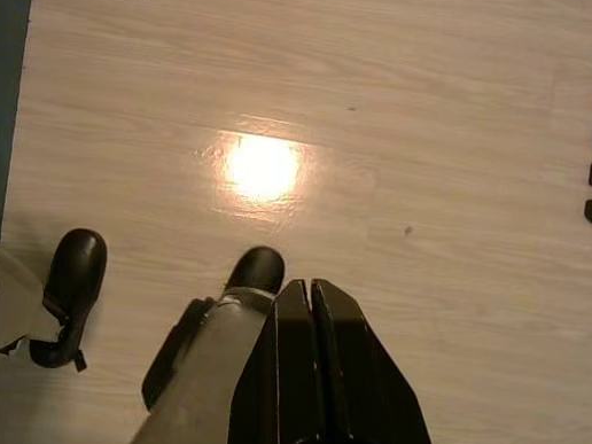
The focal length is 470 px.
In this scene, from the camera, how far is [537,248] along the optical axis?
686 mm

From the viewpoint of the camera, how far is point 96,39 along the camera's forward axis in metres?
0.630

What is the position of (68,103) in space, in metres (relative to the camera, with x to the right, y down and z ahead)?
(-0.313, -0.163, 0.626)

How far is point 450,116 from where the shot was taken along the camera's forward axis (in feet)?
2.213

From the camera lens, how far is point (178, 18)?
63.9 centimetres

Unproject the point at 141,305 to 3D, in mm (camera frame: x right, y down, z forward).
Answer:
(-214, 116, 630)

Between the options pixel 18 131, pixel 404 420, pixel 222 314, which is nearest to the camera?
pixel 404 420

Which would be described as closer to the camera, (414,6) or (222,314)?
(222,314)

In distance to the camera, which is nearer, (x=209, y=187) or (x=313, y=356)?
(x=313, y=356)

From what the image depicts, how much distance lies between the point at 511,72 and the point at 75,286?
67.2 cm

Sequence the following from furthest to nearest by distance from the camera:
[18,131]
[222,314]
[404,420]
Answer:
[18,131] → [222,314] → [404,420]

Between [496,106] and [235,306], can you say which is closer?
[235,306]

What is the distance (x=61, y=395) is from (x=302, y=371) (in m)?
0.673

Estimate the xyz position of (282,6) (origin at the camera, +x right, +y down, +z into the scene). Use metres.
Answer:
(-0.019, -0.300, 0.653)

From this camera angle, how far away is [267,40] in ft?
2.132

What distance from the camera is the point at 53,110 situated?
0.625m

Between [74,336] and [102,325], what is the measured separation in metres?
0.042

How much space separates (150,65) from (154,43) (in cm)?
3.2

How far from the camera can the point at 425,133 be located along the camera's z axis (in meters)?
0.670

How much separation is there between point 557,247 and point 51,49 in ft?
2.513

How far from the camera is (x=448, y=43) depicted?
67.6 centimetres

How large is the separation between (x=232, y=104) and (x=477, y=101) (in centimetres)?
34.8

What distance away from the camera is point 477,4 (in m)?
0.682
